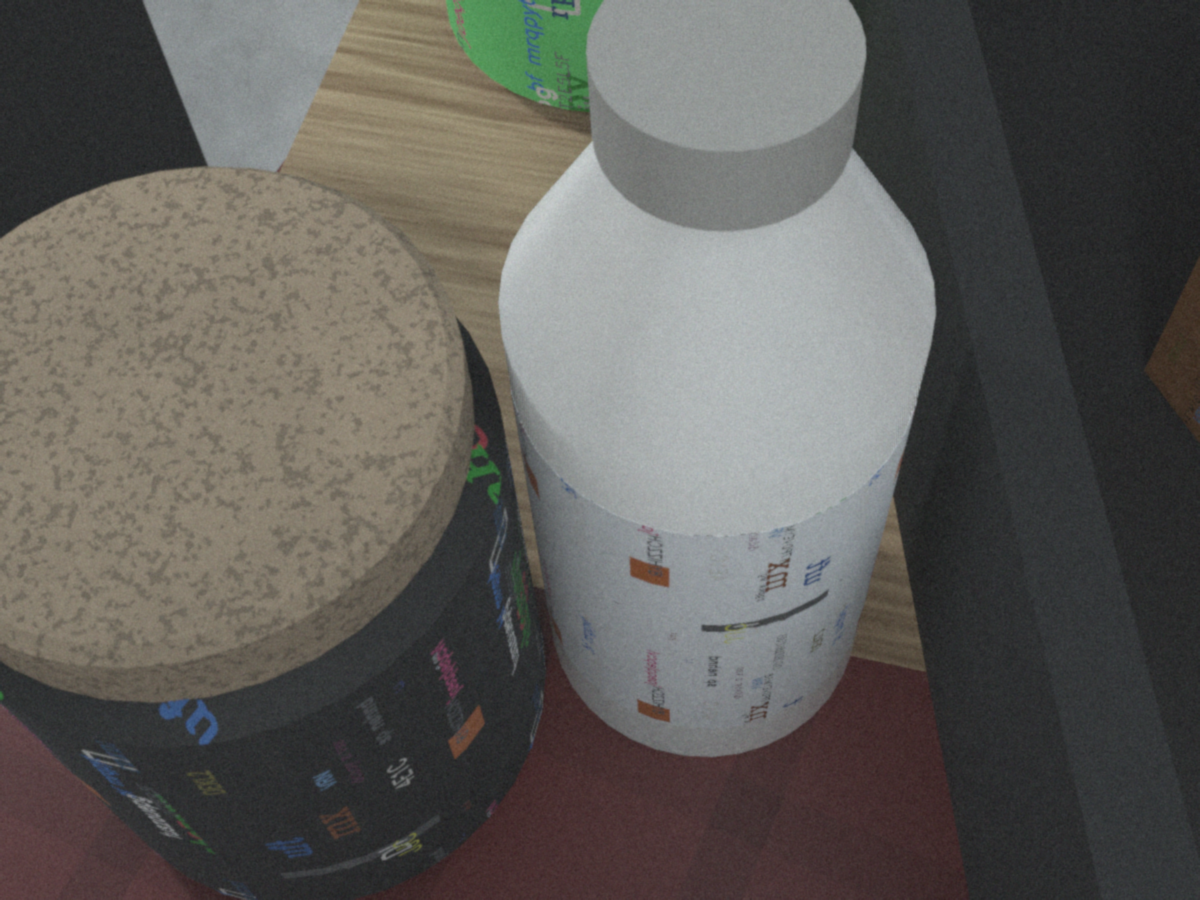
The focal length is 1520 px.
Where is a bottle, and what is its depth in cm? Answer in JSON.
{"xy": [714, 370], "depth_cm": 18.0}
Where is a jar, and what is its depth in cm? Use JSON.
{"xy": [259, 533], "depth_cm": 18.2}
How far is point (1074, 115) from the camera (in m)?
0.344
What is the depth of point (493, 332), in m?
0.324
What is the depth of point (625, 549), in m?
0.210
